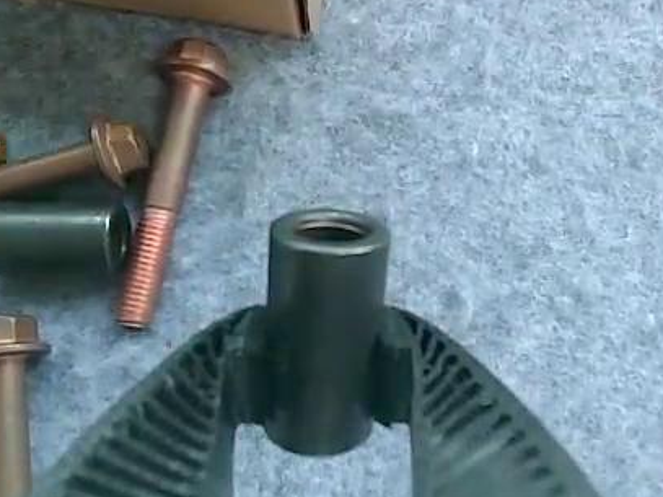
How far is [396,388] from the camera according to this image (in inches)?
4.66

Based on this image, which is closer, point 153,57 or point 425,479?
point 425,479

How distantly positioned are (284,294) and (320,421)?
0.85 inches

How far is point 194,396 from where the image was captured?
0.106 meters

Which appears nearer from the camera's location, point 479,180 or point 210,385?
point 210,385

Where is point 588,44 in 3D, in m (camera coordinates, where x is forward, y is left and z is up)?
(0.198, -0.073, 0.057)

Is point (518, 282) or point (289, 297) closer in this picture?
point (289, 297)

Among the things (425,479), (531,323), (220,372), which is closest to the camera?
(425,479)

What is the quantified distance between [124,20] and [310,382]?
0.137m

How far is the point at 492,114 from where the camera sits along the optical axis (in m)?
0.196

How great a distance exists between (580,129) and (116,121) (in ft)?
0.398

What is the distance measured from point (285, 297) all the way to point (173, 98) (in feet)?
0.317

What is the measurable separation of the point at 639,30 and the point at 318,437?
0.489ft

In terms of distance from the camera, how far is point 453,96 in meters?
0.198

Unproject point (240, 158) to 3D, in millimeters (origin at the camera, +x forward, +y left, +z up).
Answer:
(199, 24, 24)

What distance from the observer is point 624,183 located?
18.9 cm

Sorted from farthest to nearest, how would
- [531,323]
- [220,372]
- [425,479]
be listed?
[531,323], [220,372], [425,479]

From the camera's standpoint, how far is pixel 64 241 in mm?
180

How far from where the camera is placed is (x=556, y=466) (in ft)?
0.293

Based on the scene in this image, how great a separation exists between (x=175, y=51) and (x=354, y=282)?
0.108 m

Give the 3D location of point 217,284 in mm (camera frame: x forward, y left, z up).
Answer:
(194, 29, -9)

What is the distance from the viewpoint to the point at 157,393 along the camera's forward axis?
106 millimetres

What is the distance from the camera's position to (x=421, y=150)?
0.196m
